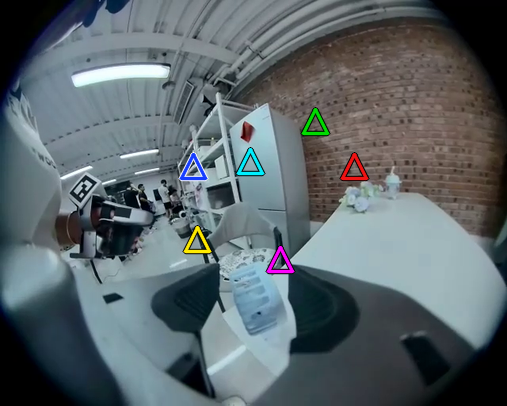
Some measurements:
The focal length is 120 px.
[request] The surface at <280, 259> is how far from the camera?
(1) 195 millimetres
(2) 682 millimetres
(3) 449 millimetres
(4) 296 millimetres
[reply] 2
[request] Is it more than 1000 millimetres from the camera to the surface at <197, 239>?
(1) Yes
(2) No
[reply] 1
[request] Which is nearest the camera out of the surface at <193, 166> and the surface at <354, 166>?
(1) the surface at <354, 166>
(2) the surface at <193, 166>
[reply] 1
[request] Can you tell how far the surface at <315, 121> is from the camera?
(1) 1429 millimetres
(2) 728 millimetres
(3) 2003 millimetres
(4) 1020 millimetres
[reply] 4
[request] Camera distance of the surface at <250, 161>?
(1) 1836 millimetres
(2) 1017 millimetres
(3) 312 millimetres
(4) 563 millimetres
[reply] 2
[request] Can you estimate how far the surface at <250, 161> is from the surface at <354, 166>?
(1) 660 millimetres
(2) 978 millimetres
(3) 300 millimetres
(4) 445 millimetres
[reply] 2
